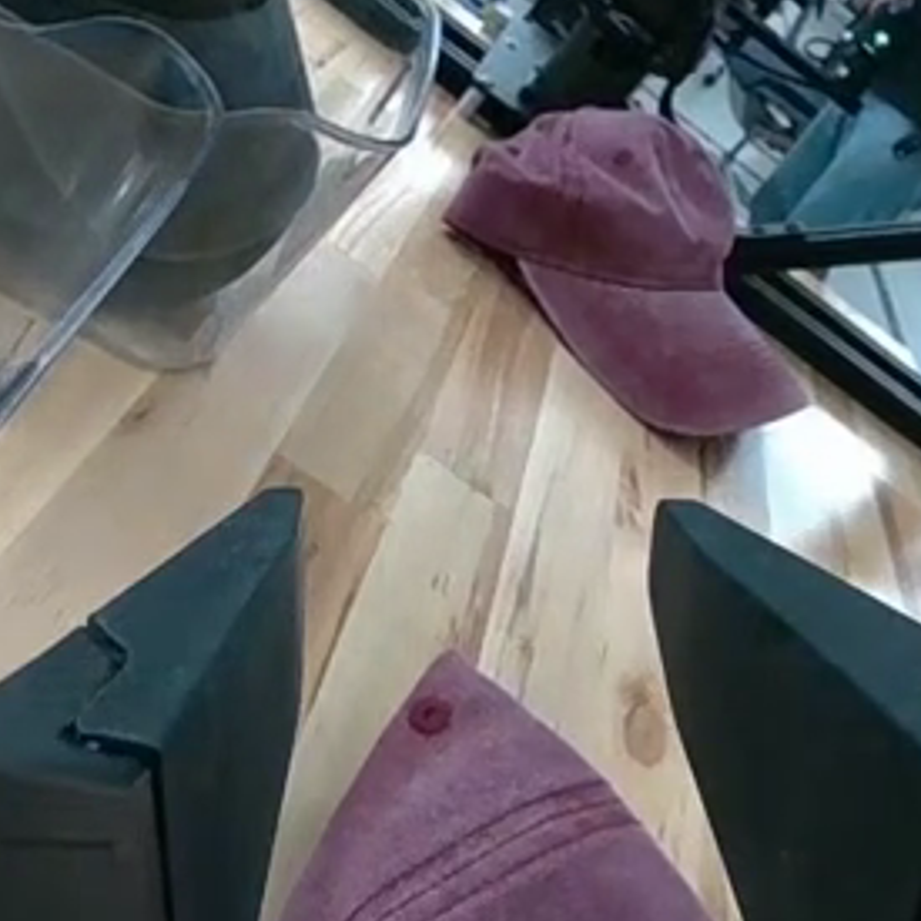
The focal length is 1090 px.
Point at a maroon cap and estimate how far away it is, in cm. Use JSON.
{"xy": [591, 199], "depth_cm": 51.8}
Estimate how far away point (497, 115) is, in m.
0.690
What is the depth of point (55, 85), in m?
0.283
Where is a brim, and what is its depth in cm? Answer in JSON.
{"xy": [681, 356], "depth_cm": 52.0}
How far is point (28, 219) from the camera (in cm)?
31.9
